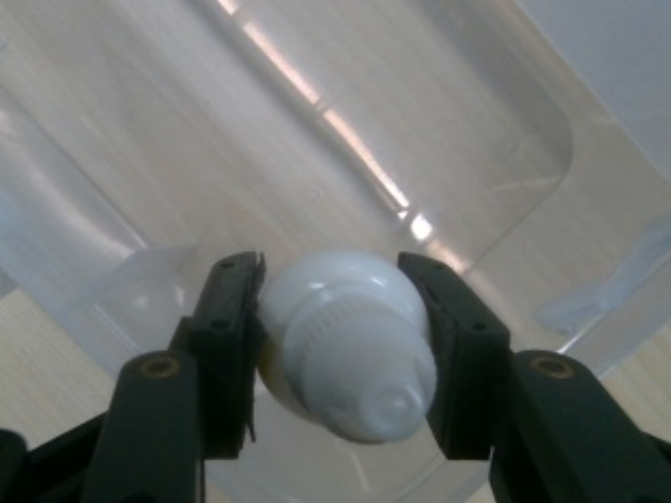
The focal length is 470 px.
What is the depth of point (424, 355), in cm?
7.0
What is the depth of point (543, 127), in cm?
21.0
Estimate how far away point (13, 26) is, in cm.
20.2
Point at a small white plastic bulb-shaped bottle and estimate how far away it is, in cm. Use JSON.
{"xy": [345, 345], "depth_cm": 7.1}
